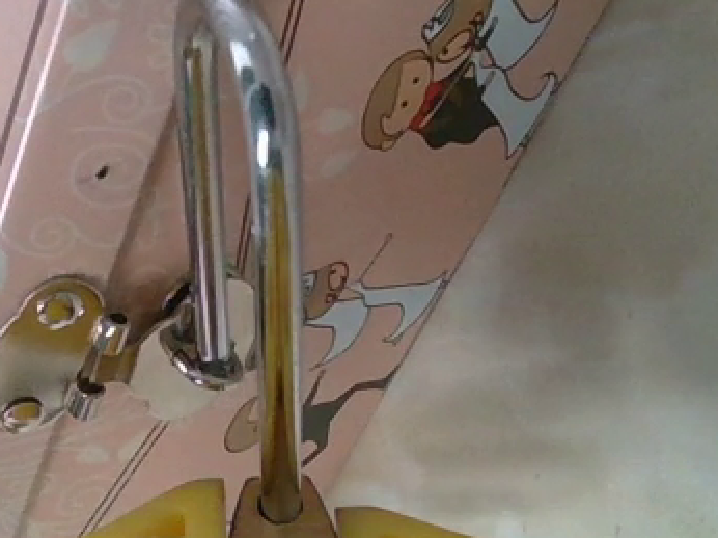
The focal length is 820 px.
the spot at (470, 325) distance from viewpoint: 14.4 cm
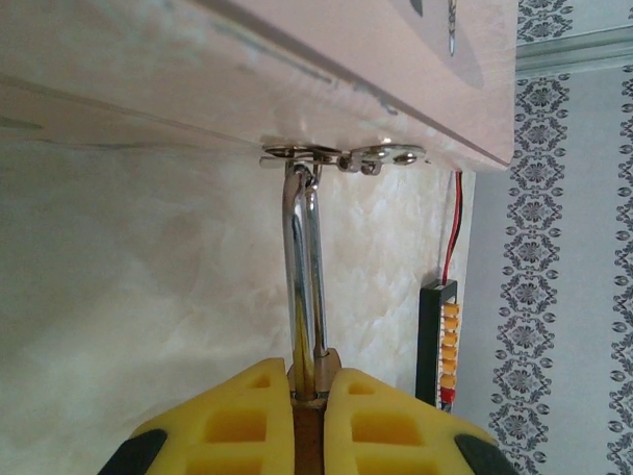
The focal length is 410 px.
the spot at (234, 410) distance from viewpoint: 7.1 cm
